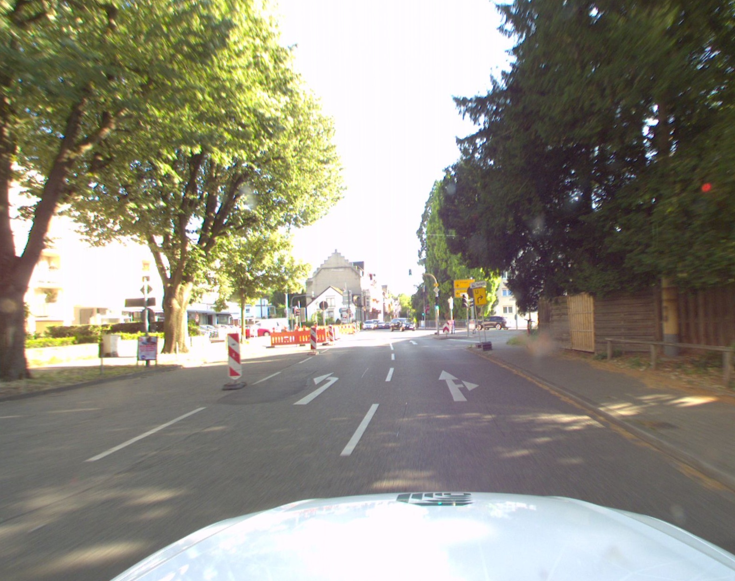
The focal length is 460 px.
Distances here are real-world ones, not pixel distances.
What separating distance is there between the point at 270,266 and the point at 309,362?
17842 mm

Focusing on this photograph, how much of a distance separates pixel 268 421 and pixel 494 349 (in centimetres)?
1181

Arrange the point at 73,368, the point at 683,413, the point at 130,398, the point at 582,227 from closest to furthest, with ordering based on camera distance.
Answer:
the point at 683,413
the point at 130,398
the point at 582,227
the point at 73,368

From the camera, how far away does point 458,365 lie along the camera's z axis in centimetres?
1301

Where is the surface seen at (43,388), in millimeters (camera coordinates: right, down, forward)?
(-7807, 2407, 12208)

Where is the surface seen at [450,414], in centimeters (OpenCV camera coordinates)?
(126, 183, 659)

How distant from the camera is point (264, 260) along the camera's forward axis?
105 ft

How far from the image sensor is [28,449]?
19.8ft

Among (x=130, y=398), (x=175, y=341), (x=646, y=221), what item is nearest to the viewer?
(x=646, y=221)

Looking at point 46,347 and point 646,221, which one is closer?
point 646,221

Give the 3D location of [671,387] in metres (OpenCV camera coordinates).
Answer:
(5.10, 1.60, 6.94)

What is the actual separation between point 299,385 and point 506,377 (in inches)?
185

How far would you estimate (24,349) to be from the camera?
13.7 metres

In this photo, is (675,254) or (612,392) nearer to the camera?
(612,392)

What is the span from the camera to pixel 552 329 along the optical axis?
52.5 ft

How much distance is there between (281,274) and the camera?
106 ft

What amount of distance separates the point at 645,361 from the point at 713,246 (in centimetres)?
326

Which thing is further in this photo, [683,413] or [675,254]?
[675,254]

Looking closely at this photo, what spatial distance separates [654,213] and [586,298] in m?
5.32

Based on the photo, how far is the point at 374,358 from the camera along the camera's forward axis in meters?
16.0

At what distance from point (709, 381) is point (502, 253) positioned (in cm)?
860

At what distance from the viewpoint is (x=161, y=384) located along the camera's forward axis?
12088 millimetres

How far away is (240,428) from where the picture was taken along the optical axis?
21.0ft
